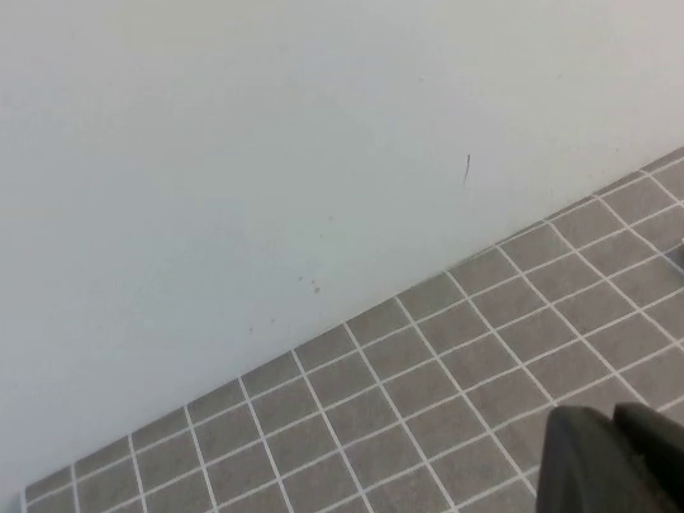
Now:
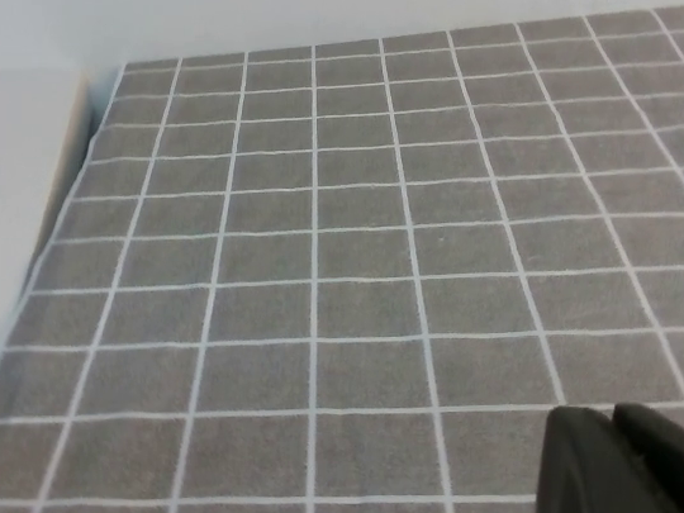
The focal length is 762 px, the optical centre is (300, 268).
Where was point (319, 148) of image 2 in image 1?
out of view
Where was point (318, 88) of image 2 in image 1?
[207, 465]
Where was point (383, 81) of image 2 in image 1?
[259, 437]
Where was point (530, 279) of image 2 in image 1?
out of view
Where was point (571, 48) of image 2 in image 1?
[400, 342]
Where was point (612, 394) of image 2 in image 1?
out of view
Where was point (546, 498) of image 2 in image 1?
on the gripper
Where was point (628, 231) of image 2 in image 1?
out of view
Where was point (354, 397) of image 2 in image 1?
out of view
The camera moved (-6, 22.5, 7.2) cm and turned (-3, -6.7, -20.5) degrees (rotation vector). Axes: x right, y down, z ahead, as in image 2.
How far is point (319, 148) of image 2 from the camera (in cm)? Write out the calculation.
Match in image 1: out of view, so can't triangulate
Depth by eye ≈ 47.1 cm
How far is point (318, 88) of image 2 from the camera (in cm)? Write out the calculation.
Match in image 1: (207, 465)
Lens distortion: small
Without the rotation = (207, 465) rotated by (3, 6.7, 20.5) degrees = (241, 393)
Shift in y = 393 - 88 = 305 px
Pixels from centre = 393 - 268 = 125 px
Depth = (focal length × move down - pixels from centre × move ahead) / shift = (762 × 22.5 - 125 × 7.2) / 305 = (17145 - 900) / 305 = 16245 / 305 = 53.3 cm
